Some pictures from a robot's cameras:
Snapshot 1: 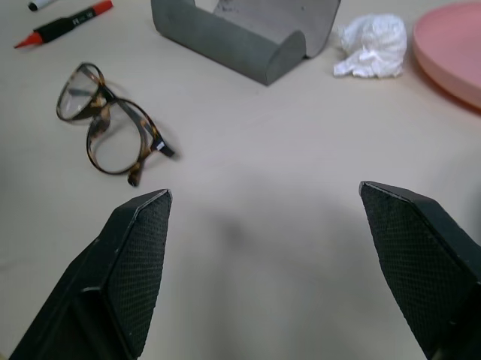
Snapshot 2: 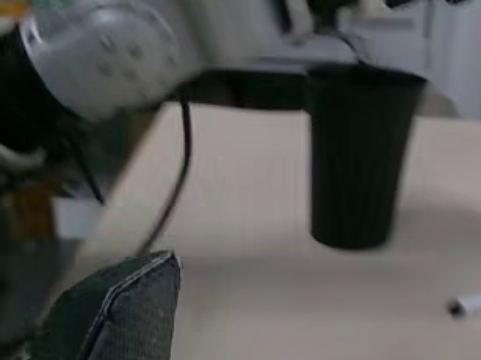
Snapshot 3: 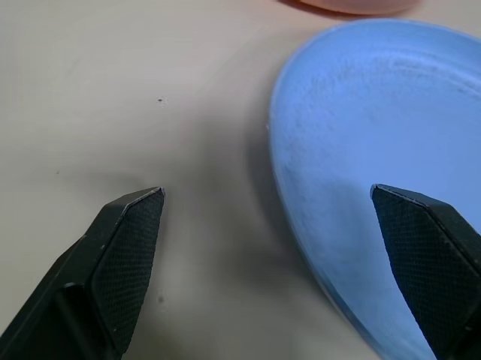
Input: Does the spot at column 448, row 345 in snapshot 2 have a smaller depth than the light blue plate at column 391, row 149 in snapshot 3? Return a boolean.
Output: false
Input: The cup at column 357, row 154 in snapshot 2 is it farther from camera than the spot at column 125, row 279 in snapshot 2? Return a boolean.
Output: true
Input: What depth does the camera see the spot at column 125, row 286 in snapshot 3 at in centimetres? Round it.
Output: 7
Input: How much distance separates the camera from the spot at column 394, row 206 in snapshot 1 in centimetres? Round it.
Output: 8
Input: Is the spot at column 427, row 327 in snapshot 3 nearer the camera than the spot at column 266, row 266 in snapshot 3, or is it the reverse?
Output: spot at column 427, row 327 in snapshot 3
